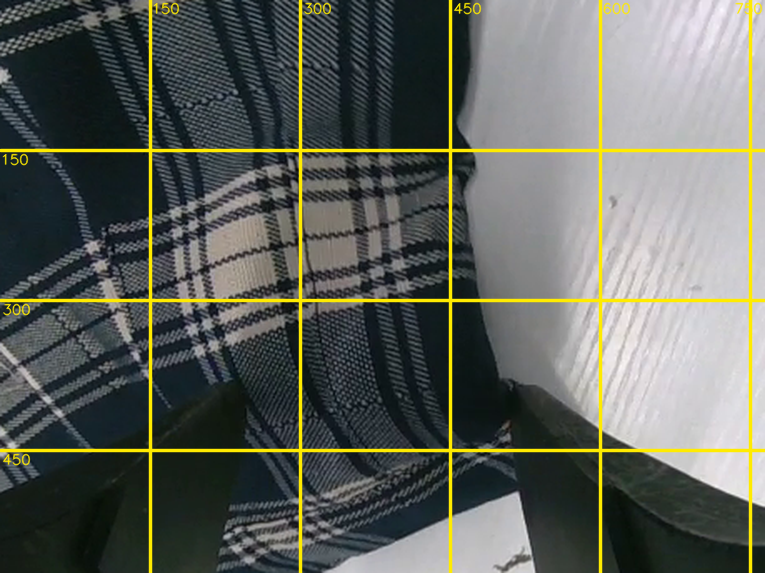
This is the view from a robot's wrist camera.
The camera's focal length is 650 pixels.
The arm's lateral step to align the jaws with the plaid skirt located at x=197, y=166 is 0.042 m left.
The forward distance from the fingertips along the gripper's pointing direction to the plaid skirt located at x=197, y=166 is 0.045 m.
